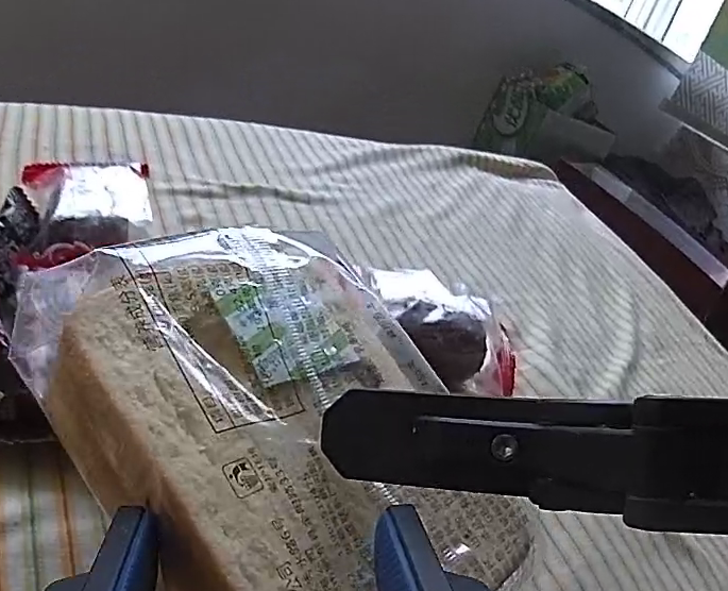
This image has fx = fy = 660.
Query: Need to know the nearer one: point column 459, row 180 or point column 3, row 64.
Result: The nearer one is point column 459, row 180.
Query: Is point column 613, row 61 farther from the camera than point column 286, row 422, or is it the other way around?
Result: Point column 613, row 61 is further away.
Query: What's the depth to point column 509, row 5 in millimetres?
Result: 924mm from the camera.
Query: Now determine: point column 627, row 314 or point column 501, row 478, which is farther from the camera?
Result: Probably point column 627, row 314.
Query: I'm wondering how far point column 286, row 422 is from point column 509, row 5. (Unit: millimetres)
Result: I'd say 960mm.
